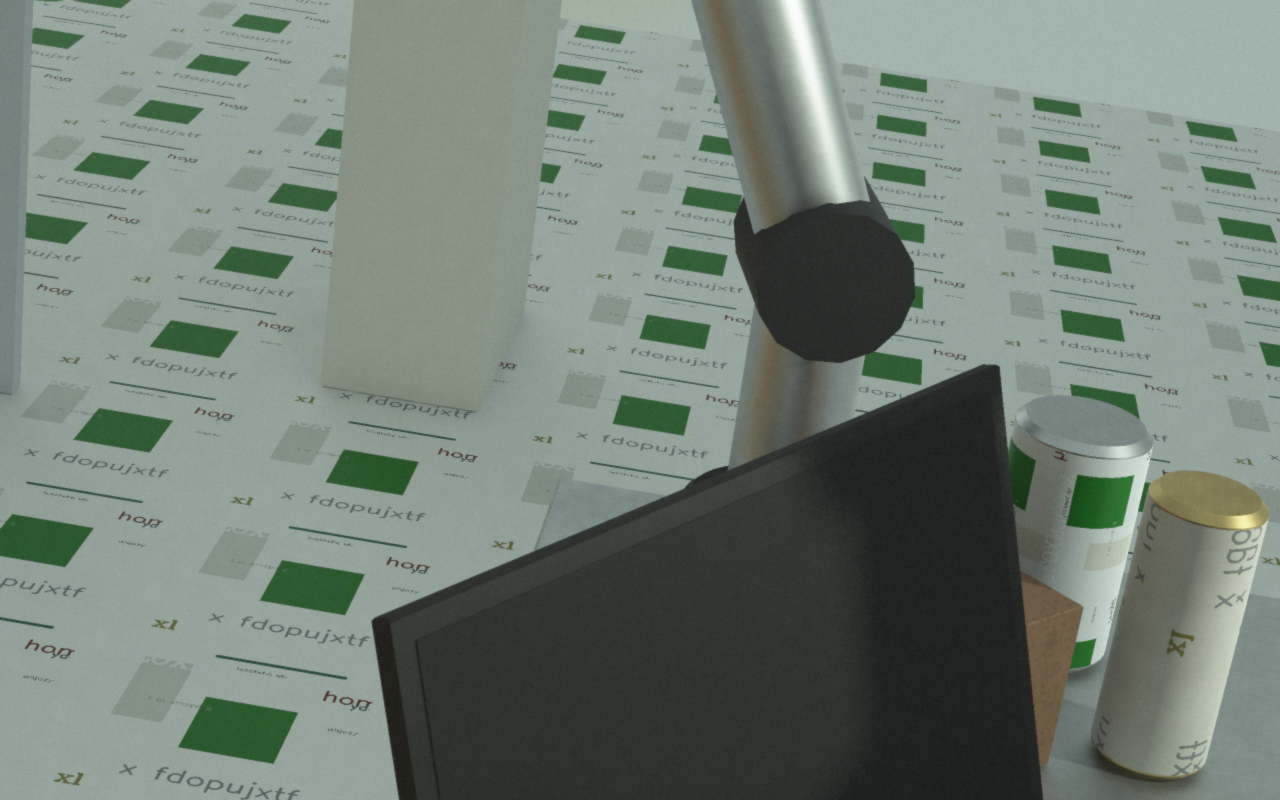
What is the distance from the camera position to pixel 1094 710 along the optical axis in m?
1.16

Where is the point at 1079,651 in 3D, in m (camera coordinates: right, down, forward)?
(0.212, 0.121, 1.184)

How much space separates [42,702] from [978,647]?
1.86 meters

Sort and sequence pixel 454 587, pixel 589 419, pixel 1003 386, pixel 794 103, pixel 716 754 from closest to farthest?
1. pixel 454 587
2. pixel 716 754
3. pixel 794 103
4. pixel 589 419
5. pixel 1003 386

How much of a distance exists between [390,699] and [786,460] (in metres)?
0.20

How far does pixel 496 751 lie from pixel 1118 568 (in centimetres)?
50.0

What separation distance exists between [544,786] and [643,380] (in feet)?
9.55

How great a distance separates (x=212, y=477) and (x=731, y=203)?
5.120 ft

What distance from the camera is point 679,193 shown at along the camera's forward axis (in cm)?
451.4

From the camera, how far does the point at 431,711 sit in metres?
0.74

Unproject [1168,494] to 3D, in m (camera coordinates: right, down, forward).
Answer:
(0.230, 0.041, 1.071)

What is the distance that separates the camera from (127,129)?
174.65 inches

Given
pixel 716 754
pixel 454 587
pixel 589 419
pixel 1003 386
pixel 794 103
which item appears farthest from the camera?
pixel 1003 386

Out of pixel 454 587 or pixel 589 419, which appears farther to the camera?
pixel 589 419

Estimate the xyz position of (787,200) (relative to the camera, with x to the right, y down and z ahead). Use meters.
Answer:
(0.069, -0.093, 1.150)

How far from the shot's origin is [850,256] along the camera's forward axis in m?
1.15

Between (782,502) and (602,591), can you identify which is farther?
(782,502)

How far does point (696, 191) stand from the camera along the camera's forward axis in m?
4.54

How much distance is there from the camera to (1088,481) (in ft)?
3.76

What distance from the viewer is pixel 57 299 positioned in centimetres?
367.3

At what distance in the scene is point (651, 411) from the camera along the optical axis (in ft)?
11.75

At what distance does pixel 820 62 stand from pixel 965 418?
24.0cm
